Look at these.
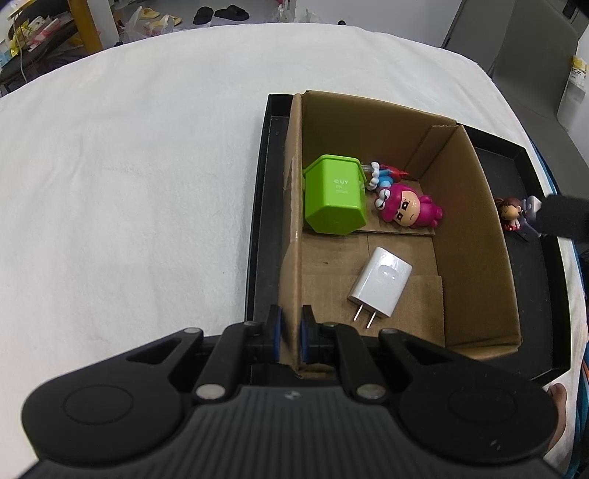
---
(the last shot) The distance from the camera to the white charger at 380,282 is 20.5 cm.
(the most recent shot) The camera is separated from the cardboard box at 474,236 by 19.4 cm.
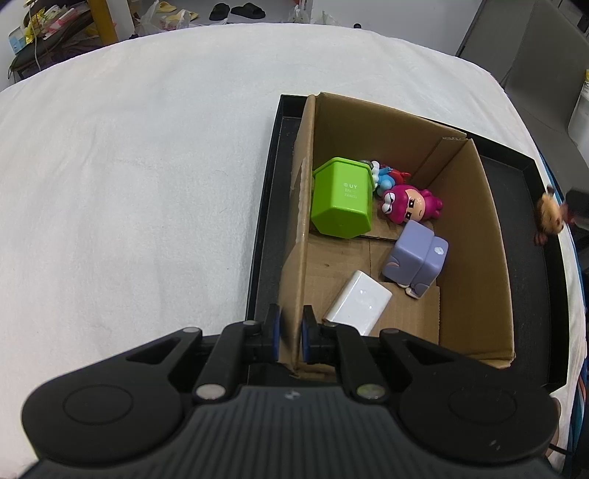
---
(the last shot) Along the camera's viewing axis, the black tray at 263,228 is 26.1 cm out.
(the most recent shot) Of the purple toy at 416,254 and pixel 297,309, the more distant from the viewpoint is the purple toy at 416,254.
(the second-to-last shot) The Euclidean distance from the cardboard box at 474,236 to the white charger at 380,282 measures 9.2 cm.
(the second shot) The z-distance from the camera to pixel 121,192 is 27.4 cm.
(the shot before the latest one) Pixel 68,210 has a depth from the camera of 25.9 cm.
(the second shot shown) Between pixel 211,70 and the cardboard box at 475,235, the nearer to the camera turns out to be the cardboard box at 475,235.
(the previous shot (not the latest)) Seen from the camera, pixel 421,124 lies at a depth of 21.1 cm.
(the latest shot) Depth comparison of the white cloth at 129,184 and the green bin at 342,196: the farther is the white cloth.
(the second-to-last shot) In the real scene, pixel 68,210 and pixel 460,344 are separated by 45.0 cm, point to point.
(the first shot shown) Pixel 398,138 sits 22.9 cm from the camera.
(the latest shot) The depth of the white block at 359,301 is 20.5 cm.
